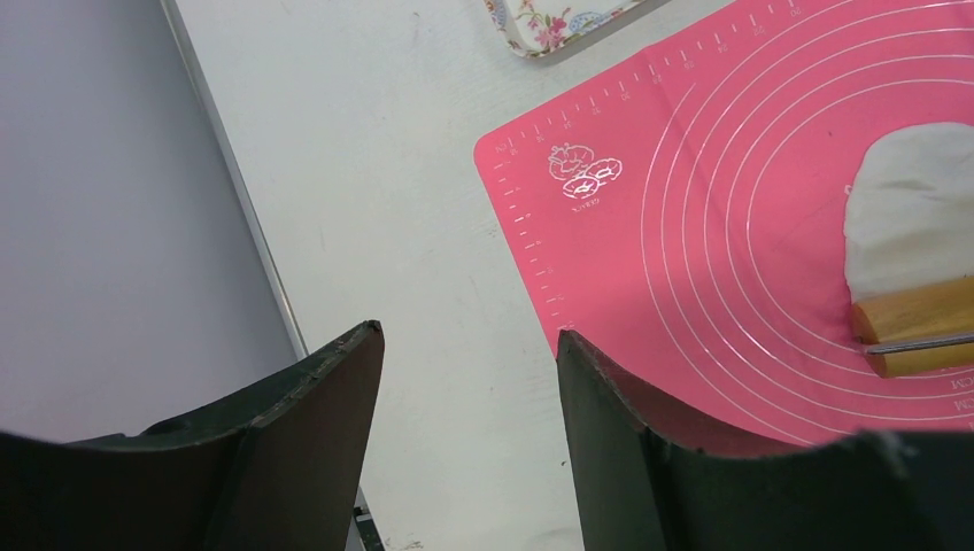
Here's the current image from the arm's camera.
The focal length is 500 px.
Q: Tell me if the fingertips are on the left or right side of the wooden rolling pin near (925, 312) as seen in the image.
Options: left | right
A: left
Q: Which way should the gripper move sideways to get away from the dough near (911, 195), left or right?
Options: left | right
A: left
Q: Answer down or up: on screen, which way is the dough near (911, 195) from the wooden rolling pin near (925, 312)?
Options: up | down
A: up
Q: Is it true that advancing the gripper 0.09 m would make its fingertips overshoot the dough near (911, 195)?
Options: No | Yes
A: No
